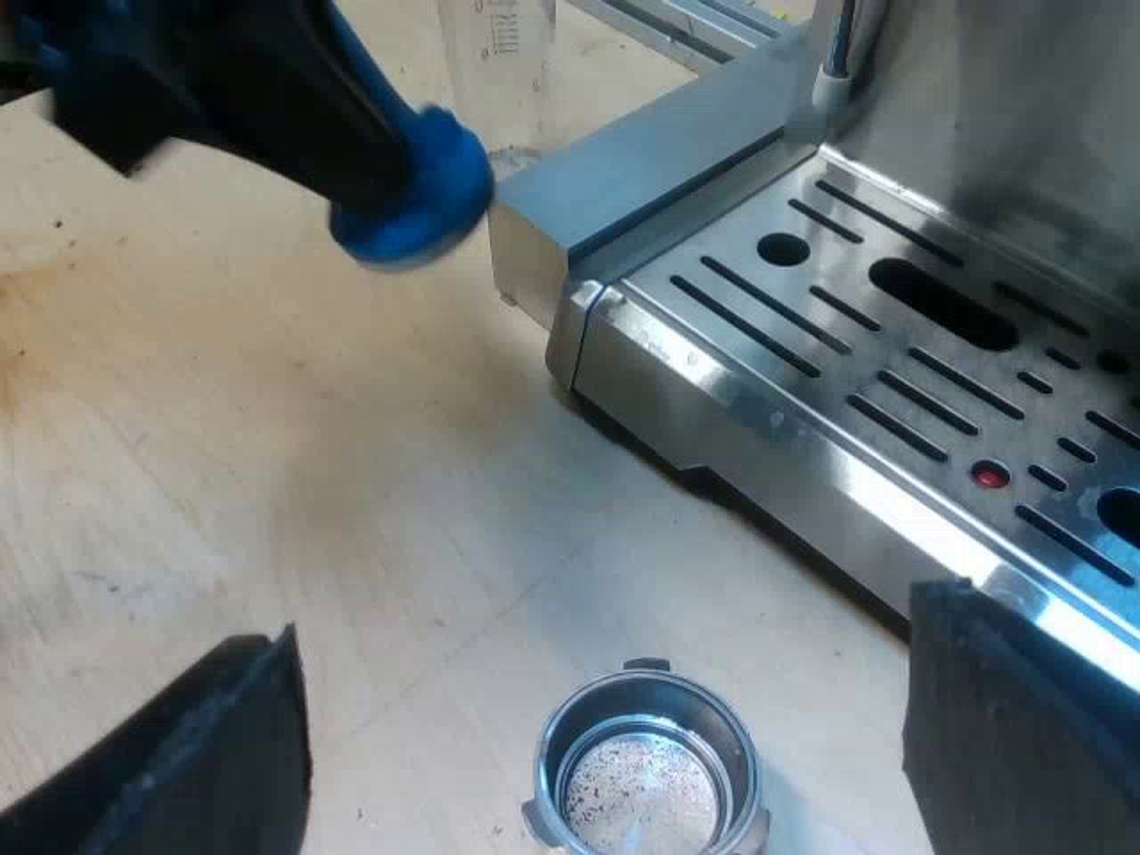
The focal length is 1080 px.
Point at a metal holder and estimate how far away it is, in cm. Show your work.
Location: (554, 770)
Edge pixels: (537, 757), (757, 757)
Size in pixels = 757 - 537 = 220 px
Real size ~ 5.8 cm
Distance = focal length * real size / size in pixels = 1080 * 5.8 / 220 = 28.5 cm
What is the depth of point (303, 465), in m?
0.41
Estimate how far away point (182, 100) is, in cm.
23.3
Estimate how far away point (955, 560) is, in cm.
31.2
